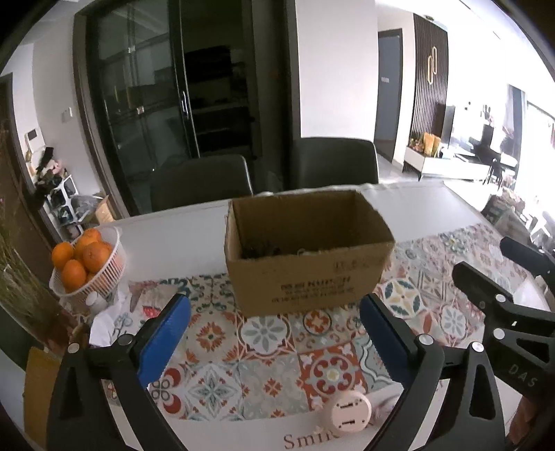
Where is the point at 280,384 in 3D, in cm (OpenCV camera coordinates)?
(0.8, 22.3, 26.3)

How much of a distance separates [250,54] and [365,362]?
1732 millimetres

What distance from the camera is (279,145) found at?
157.8 cm

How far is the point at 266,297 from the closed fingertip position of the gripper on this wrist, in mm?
190

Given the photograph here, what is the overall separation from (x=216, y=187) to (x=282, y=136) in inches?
42.63

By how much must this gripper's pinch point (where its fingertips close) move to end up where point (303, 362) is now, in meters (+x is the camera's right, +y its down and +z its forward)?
(0.044, 0.162, 0.158)

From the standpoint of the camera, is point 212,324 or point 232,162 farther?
point 232,162

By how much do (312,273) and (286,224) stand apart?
5.81 inches

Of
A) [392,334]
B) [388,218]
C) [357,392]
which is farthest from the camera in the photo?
[388,218]

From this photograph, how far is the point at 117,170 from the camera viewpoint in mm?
1316

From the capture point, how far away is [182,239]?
0.529m

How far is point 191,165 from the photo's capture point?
2.147 ft

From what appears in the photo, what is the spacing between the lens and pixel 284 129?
1489 millimetres

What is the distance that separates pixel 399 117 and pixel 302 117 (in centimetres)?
201.2

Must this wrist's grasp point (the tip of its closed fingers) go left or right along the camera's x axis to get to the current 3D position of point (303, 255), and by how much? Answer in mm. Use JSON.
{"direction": "right", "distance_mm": 34}

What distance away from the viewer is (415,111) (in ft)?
6.340

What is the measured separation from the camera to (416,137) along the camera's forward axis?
216.9 centimetres

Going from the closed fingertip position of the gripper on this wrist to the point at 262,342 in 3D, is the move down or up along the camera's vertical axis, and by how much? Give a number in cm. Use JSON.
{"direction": "down", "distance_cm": 14.1}

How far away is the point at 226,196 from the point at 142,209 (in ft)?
4.563

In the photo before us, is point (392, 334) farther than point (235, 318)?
No

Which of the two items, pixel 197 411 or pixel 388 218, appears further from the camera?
pixel 388 218

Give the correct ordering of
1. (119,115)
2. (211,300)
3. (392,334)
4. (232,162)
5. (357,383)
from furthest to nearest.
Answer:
1. (119,115)
2. (232,162)
3. (211,300)
4. (357,383)
5. (392,334)

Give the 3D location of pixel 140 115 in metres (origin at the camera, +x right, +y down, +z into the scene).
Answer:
(-0.963, -0.863, 1.121)

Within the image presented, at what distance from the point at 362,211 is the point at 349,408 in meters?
0.320

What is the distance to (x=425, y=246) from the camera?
454mm

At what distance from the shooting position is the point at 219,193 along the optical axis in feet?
2.245

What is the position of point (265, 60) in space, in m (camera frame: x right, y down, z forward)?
(-0.066, -1.240, 1.131)
